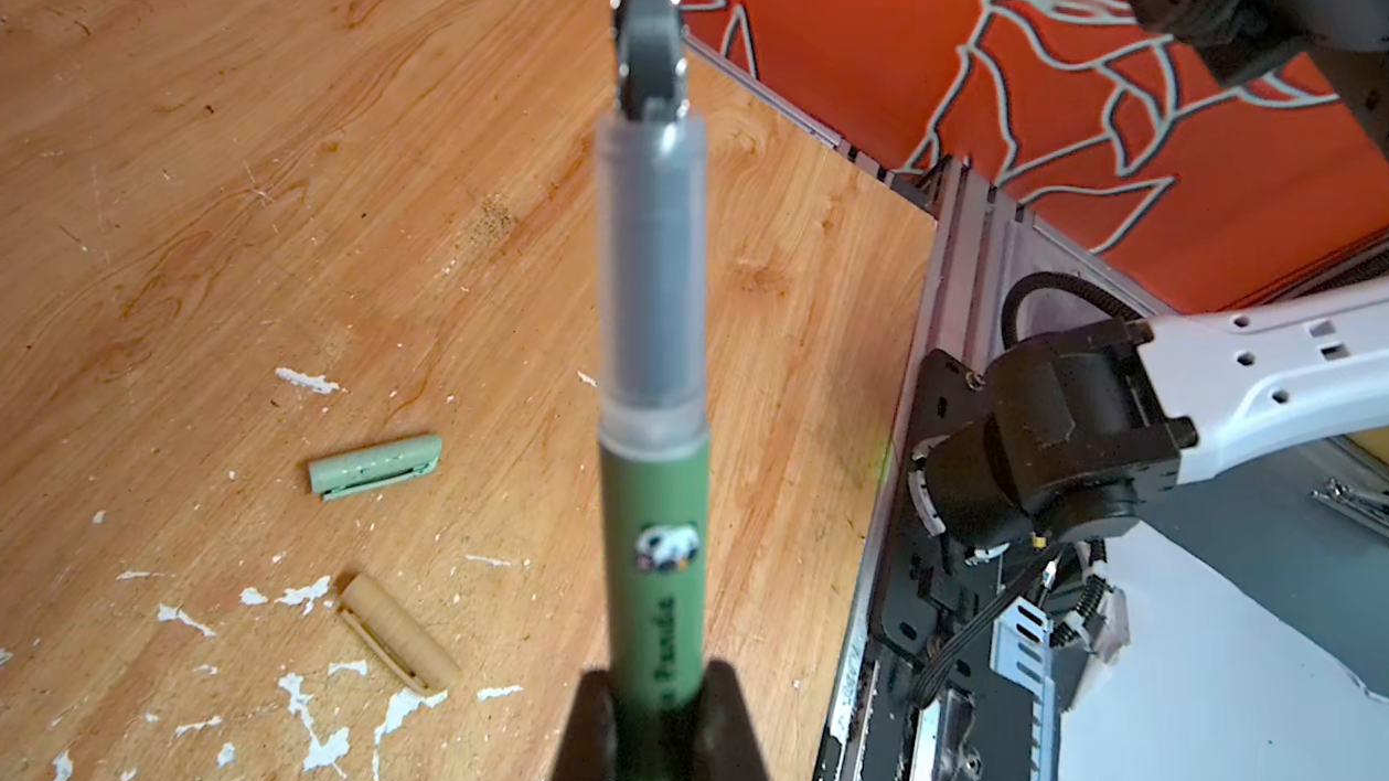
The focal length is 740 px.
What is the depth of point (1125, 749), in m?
0.416
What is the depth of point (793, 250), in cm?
52.0
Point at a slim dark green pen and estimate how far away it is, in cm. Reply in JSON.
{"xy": [652, 135], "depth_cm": 7.2}
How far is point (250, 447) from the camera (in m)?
0.328
